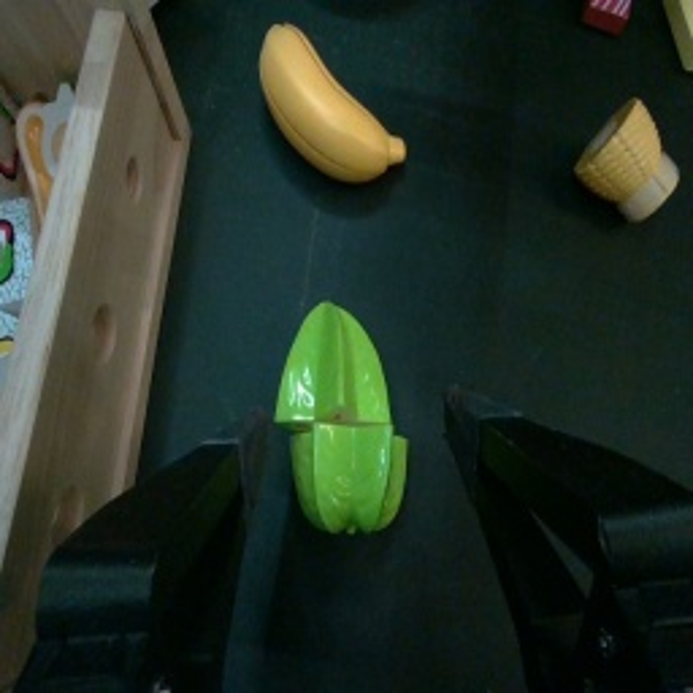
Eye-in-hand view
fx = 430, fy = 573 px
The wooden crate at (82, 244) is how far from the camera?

I'd estimate 13.1 centimetres.

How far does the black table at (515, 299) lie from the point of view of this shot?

Its depth is about 19.9 centimetres.

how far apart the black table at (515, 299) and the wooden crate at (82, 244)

Approximately 17.5 centimetres.

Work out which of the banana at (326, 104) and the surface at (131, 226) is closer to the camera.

The surface at (131, 226), by the look of it.

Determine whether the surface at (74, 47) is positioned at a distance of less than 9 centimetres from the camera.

No.

